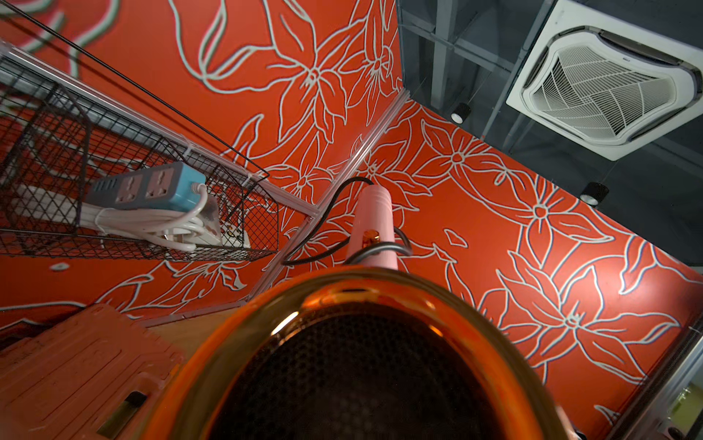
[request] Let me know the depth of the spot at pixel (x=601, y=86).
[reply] 1464 mm
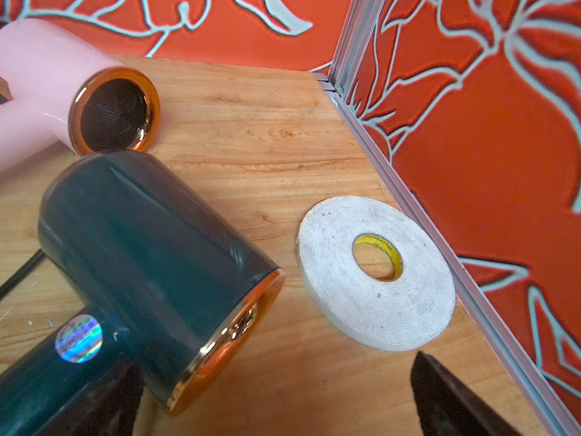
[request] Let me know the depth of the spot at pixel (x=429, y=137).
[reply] 349 mm
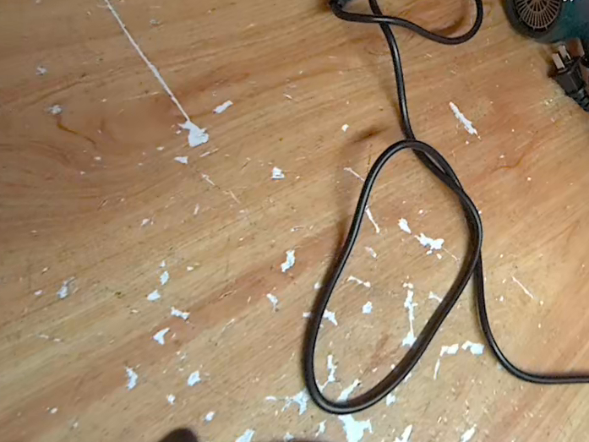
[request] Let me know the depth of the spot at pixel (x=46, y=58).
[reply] 309 mm
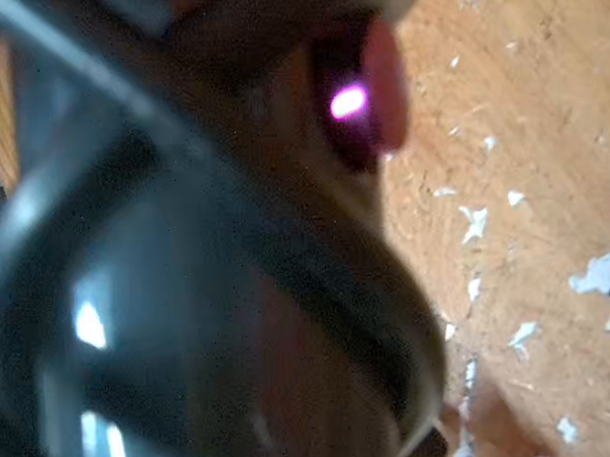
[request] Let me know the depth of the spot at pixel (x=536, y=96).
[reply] 156 mm
